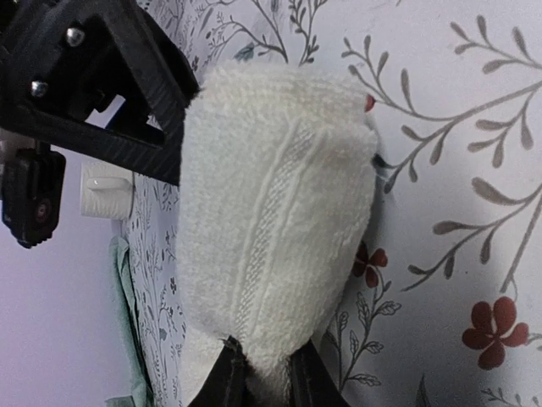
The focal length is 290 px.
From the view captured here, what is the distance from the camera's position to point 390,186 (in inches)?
3.27

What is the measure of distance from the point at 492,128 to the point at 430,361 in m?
0.07

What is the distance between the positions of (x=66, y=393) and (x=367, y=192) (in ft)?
1.95

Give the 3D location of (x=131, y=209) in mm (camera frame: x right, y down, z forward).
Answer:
(-216, 16, 422)

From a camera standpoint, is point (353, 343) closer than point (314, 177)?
No

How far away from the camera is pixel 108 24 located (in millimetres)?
69

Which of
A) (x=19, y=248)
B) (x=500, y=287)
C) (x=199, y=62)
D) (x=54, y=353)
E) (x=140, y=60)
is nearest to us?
(x=500, y=287)

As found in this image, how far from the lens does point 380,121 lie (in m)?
0.09

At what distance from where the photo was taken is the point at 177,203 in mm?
239

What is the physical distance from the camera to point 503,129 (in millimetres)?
54

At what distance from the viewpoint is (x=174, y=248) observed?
246 mm

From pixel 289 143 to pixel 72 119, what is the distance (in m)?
0.07

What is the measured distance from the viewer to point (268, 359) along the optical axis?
0.07m

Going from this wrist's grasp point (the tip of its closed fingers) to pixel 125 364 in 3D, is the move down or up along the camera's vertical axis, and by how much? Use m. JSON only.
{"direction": "down", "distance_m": 0.259}

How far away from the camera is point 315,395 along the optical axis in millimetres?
57

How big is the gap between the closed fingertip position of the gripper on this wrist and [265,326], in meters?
0.03

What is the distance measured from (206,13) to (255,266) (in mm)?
237

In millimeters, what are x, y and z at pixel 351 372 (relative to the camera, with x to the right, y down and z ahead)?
(30, 64, 90)

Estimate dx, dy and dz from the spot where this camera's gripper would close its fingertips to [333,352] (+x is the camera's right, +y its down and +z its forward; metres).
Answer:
(0.024, 0.006, 0.004)

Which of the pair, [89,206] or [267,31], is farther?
[89,206]

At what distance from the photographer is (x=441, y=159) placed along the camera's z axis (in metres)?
0.07

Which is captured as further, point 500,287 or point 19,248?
point 19,248

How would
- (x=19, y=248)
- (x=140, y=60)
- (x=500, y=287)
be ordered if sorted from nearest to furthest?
(x=500, y=287) → (x=140, y=60) → (x=19, y=248)

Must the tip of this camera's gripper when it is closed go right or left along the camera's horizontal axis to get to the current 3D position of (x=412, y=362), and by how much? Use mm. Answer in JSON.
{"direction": "right", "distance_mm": 44}

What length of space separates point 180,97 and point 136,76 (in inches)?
0.63

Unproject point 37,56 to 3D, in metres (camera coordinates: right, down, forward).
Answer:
(-0.076, -0.047, 0.066)

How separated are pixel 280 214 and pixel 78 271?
21.64 inches
